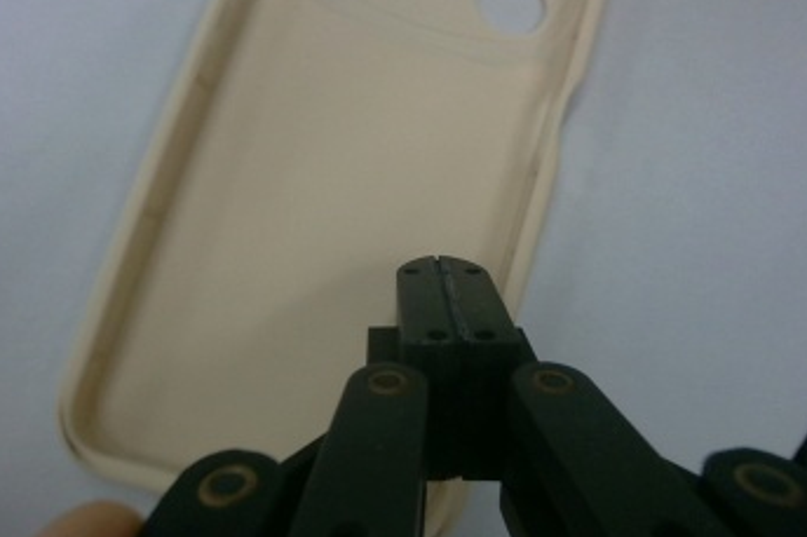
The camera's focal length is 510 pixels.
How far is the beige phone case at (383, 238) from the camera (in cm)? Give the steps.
True span ≈ 9.0 cm
Opposite edges: (144, 167), (524, 281)
Span in pixels = √((524 − 144)² + (281 − 167)²) = 397 px
Depth = focal length × true span / span in pixels = 510 × 9.0 / 397 = 11.6 cm
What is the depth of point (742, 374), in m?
0.12
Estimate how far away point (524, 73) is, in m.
0.13
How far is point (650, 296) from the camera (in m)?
0.12
